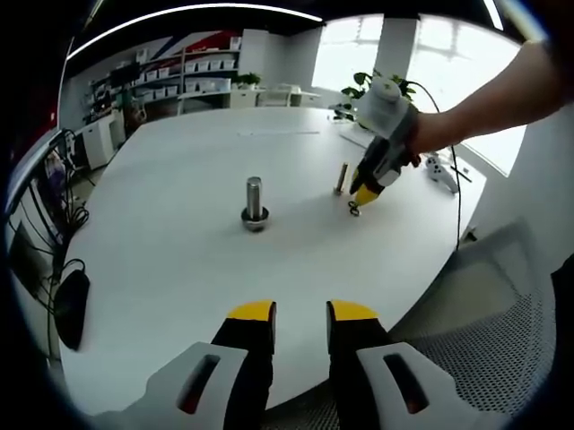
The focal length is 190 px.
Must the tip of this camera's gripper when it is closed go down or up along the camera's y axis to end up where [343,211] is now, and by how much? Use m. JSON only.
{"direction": "up", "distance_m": 0.061}

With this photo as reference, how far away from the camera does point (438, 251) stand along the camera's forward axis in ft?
0.85

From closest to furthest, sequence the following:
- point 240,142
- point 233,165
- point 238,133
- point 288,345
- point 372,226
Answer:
point 288,345, point 372,226, point 233,165, point 240,142, point 238,133

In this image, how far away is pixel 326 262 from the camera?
0.22 m

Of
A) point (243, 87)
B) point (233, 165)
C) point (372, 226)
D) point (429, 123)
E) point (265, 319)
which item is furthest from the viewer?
point (243, 87)

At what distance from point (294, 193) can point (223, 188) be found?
0.12 metres

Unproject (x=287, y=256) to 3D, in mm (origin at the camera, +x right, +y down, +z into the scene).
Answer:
(-12, 45, 223)

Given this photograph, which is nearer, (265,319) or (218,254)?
(265,319)

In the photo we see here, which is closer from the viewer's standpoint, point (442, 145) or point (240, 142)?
point (442, 145)

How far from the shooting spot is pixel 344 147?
0.56 metres

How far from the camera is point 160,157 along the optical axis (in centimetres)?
38.5

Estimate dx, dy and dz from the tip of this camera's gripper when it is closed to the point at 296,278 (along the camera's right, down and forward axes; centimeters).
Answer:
(0.1, 1.5, 7.7)

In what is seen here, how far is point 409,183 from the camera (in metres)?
0.45

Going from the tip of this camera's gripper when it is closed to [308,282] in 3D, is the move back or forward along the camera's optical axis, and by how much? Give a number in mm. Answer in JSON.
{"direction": "forward", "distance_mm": 75}

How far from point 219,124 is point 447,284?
0.81 metres

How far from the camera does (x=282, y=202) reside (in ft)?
0.99

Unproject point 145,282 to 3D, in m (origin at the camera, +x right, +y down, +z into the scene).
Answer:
(-0.174, 0.074, 0.157)

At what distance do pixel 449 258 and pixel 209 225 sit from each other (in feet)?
1.30

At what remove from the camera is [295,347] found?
0.14 m

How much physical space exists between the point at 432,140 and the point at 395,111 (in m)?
0.07

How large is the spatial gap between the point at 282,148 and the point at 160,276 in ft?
1.37

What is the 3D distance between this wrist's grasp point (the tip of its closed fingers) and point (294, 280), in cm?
7.6

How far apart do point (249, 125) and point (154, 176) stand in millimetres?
419

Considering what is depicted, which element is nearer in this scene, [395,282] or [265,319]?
[265,319]

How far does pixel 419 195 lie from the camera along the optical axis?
405mm

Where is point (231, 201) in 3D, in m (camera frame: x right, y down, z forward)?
(-0.103, -0.027, 0.287)

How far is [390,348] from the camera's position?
55 millimetres
